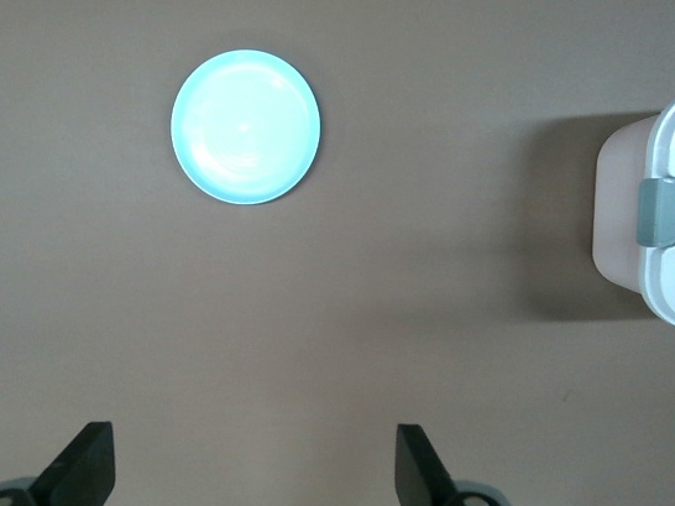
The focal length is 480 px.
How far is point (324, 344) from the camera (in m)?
0.643
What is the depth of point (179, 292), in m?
0.644
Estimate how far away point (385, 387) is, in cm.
64.8
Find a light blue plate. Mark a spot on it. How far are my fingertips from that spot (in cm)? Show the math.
Where the fingertips would meet: at (254, 451), depth ≈ 16.4 cm
Light blue plate: at (246, 125), depth ≈ 60.1 cm
Forward = object depth − fingertip depth = 60.1 − 16.4 = 43.7 cm
Right of the fingertips ≈ -3.7 cm
Down from the fingertips ≈ -24.4 cm
Total distance = √(forward² + right² + down²) = √(43.7² + (-3.7)² + (-24.4)²) = 50.2 cm
